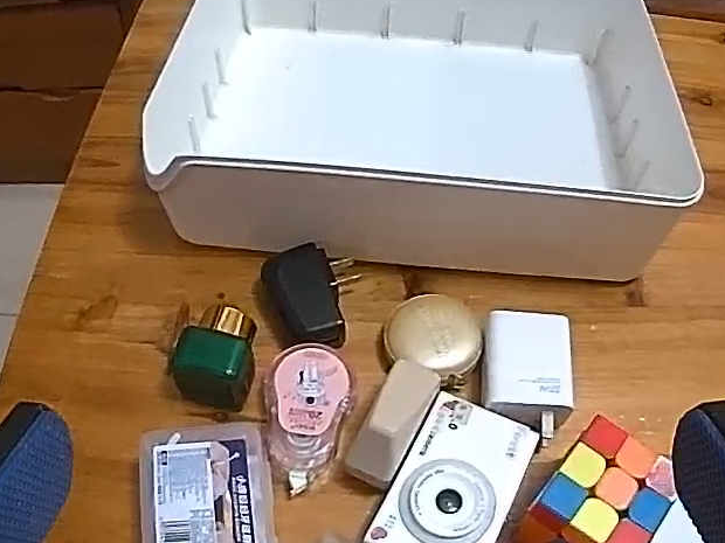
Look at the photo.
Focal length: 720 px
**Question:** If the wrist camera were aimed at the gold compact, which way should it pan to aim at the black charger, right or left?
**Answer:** left

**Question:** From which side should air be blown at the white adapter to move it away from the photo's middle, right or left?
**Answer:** left

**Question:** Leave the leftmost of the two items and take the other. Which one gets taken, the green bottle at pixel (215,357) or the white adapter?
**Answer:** the white adapter

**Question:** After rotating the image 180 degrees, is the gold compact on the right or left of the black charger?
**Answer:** left

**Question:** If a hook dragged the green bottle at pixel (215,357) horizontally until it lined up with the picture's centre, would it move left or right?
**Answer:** right

